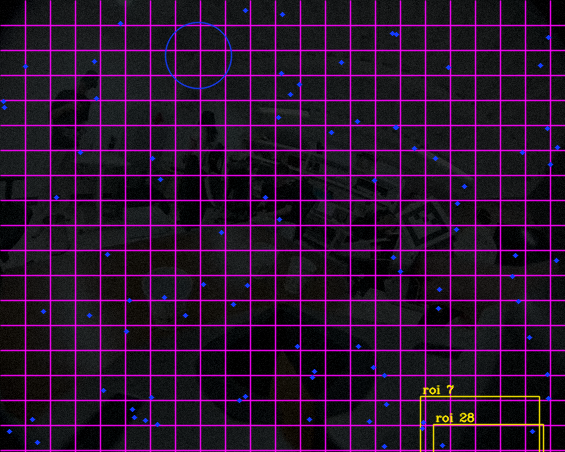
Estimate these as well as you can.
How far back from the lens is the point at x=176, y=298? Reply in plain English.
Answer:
I'd say 0.21 m.
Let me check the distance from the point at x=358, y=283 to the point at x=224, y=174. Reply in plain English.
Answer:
approx 3.53 m
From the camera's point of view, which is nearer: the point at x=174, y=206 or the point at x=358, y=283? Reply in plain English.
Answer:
Should be the point at x=358, y=283.
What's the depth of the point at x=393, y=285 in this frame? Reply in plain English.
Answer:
I'd estimate 0.18 m.
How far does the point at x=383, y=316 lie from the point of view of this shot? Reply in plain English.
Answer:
It's about 1.53 m away.
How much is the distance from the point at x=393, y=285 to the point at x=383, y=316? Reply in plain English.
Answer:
The distance is about 2.07 m.
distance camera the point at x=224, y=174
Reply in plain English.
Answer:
3.37 m, roughly.
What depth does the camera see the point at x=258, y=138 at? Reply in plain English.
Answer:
About 3.34 m from the camera.
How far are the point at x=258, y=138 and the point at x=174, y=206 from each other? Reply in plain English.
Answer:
Just about 2.45 m.
